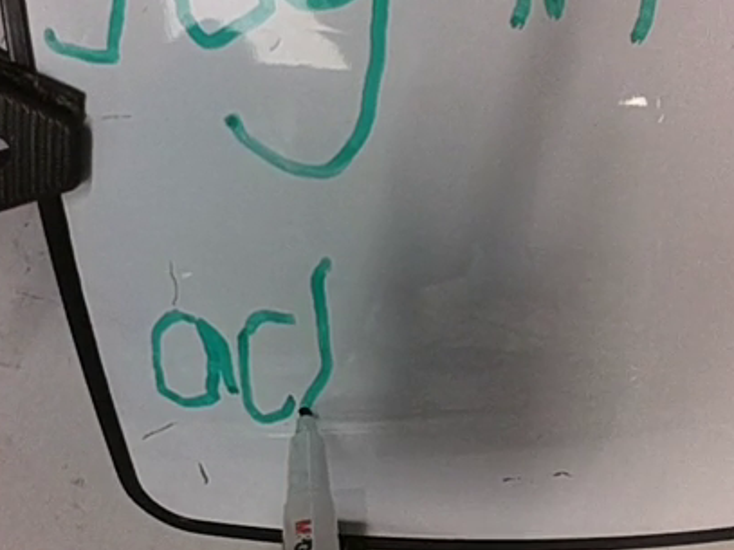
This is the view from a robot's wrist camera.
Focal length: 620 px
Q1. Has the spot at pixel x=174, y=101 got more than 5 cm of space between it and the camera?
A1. yes

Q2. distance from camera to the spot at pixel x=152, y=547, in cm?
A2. around 19.0 cm

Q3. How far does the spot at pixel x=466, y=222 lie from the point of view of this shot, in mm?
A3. around 120 mm

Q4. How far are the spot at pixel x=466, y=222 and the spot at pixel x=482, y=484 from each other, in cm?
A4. around 7.4 cm

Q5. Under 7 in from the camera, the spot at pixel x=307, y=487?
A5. yes

